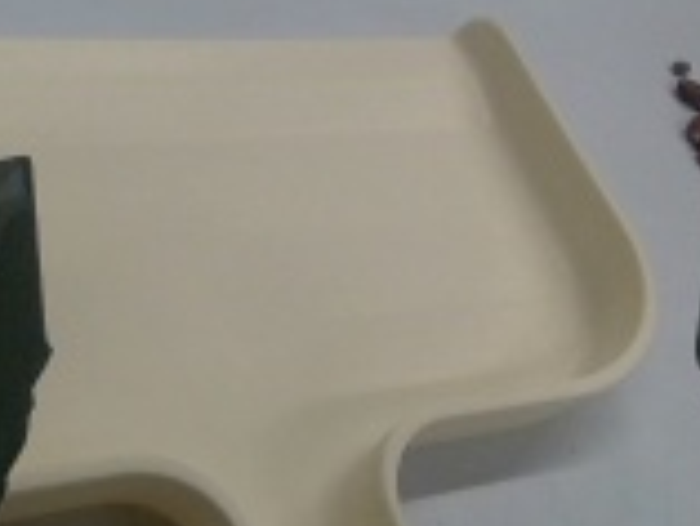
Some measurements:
Question: Work out which of the spot at pixel (376, 470) and the spot at pixel (617, 479) is closer to the camera.
Answer: The spot at pixel (376, 470)

Question: Report the point-to-point distance between the spot at pixel (617, 479) and the cream dustpan located at (135, 207). In inches, please.
Answer: Approximately 4.1 inches

Question: I'd like the distance from the camera to the spot at pixel (416, 251). In inches, please.
Answer: Approximately 7.9 inches

Question: what is distance of the spot at pixel (474, 73) to the camera
In inches, please.
Answer: Approximately 9.1 inches

Question: Is the separation between the cream dustpan located at (135, 207) and the camera under 5 inches?
Answer: Nope

Question: Camera distance of the spot at pixel (684, 176), in inches?
Answer: Approximately 9.8 inches

Question: How far is the spot at pixel (514, 162) from where the picture was taken, in inches?
Answer: Approximately 8.7 inches

